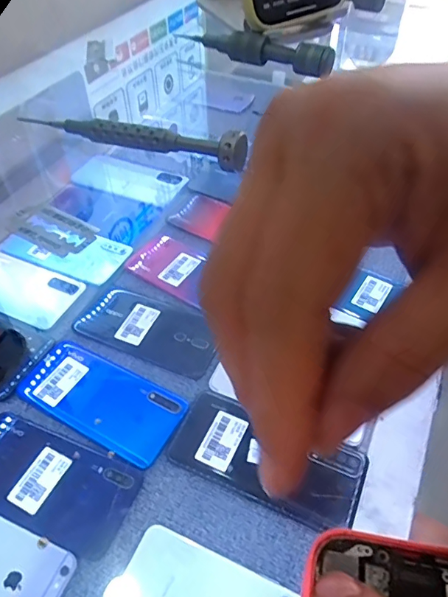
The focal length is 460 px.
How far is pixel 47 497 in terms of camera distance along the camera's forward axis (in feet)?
1.26

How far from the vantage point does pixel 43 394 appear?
44.8cm

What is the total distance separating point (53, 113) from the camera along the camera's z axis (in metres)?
1.70

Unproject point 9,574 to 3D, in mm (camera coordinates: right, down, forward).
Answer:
(-162, 208, 348)

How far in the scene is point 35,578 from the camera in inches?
13.64

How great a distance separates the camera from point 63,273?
0.55 m

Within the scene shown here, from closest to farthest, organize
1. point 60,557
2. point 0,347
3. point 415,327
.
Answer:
point 415,327 < point 0,347 < point 60,557

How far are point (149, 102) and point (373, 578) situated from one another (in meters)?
2.33

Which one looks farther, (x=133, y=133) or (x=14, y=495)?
(x=14, y=495)

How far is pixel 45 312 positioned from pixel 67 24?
176.7cm

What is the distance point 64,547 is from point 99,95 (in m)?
1.93

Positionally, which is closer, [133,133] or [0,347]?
[0,347]

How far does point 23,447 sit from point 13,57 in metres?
1.54

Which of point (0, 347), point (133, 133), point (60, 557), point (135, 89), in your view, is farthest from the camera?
point (135, 89)

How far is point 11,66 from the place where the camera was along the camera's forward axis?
5.039 ft

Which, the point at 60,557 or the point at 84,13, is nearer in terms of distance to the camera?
the point at 60,557

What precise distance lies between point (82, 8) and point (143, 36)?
0.27m

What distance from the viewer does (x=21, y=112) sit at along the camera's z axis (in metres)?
1.58

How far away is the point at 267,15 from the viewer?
29.2 cm

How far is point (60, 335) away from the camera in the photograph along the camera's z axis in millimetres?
498

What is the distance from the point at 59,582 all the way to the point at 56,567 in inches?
0.44

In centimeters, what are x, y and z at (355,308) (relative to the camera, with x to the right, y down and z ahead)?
(2.6, 0.2, 9.0)

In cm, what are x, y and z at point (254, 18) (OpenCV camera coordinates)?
(1.9, -17.7, 29.1)
